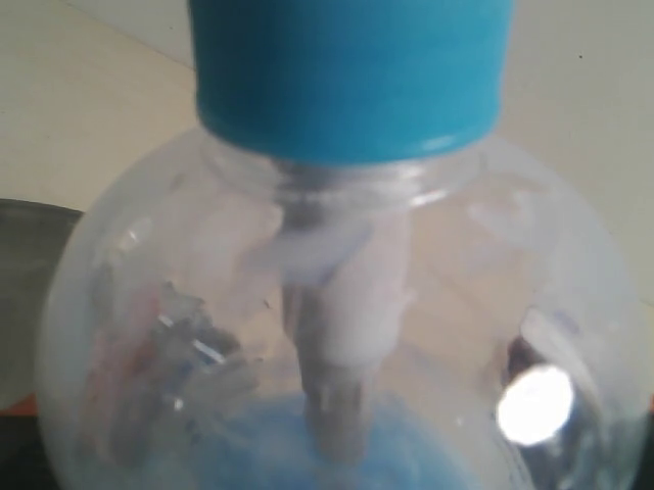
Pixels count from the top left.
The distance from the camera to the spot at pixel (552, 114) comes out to 17 in.
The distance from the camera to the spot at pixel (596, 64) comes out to 16 in.
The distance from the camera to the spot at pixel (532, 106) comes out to 17 in.
